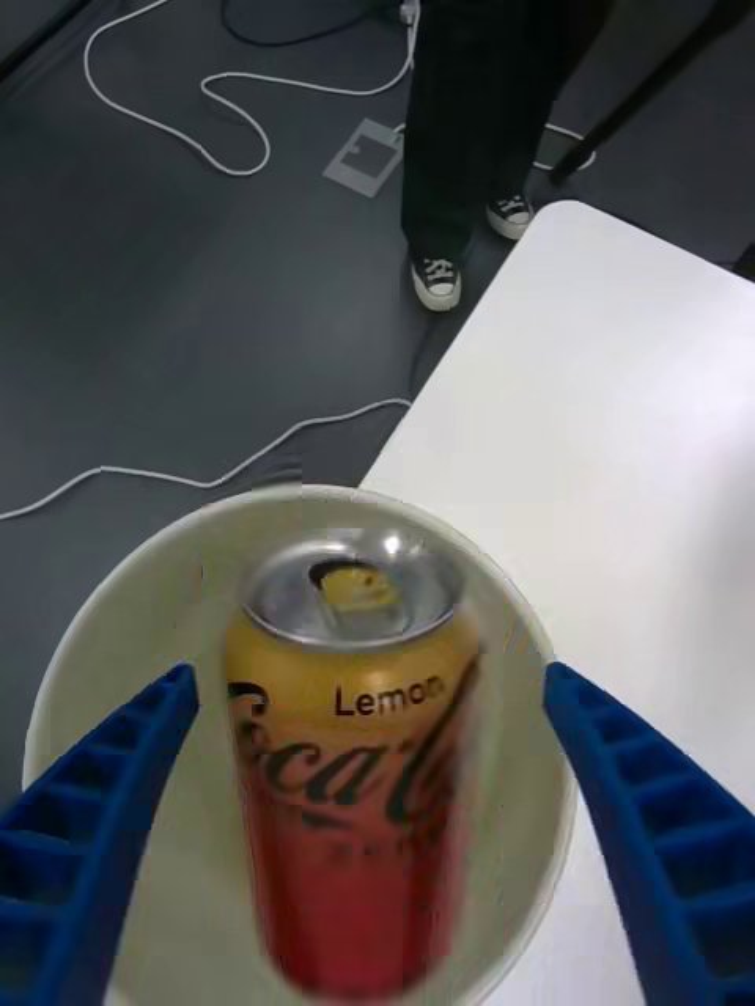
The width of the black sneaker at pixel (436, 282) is 0.110 meters.
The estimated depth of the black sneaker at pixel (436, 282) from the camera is 1.472 meters.
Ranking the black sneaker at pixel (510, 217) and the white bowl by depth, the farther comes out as the black sneaker.
